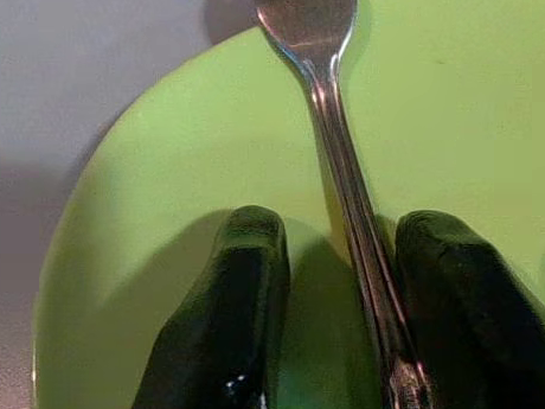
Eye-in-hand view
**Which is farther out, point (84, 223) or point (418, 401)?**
Point (84, 223).

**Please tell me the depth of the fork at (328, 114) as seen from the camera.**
Roughly 11.3 cm.

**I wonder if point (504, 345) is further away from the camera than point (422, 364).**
No.

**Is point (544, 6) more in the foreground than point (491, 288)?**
No.

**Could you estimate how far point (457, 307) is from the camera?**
Roughly 6.7 cm.

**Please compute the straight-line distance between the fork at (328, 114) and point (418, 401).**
Roughly 6.5 cm.

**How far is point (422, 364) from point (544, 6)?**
Roughly 10.0 cm.

